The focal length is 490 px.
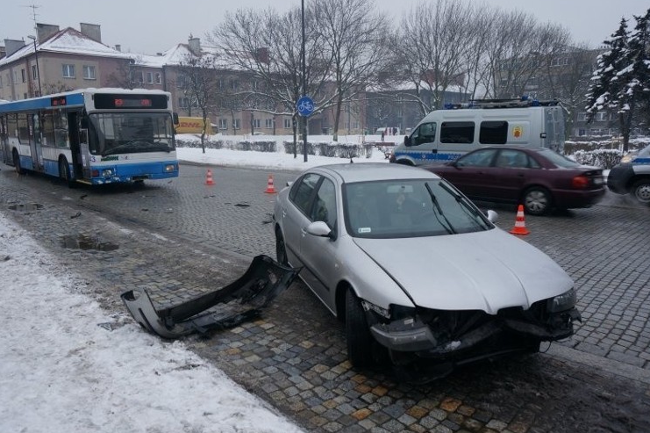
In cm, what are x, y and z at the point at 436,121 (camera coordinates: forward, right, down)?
(1554, 347, -296)

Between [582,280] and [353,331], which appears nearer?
[353,331]

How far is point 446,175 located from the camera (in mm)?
12335

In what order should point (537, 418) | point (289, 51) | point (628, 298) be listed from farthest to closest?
point (289, 51), point (628, 298), point (537, 418)

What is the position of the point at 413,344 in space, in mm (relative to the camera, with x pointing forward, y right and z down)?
(3463, 619, 896)

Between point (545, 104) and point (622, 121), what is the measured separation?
21680mm

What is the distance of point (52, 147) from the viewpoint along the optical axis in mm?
16215

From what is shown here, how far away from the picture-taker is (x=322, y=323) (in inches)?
205

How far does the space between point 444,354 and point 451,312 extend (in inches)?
12.1

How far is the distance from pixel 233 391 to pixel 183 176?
1797 centimetres

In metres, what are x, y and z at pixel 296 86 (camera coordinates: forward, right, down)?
(34.46, -2.02, -9.03)

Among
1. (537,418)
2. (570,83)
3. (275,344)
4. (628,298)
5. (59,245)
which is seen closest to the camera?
(537,418)

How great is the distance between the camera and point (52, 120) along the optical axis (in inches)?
621

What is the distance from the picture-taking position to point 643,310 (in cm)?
551

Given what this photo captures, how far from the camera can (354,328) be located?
4043mm

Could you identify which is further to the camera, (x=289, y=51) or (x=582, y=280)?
(x=289, y=51)

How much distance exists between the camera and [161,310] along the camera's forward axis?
503cm

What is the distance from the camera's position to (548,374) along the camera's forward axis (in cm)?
412

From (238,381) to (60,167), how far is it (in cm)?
1454

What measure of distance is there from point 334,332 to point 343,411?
1.39m

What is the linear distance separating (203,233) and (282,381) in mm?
6011

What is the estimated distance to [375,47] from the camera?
1382 inches
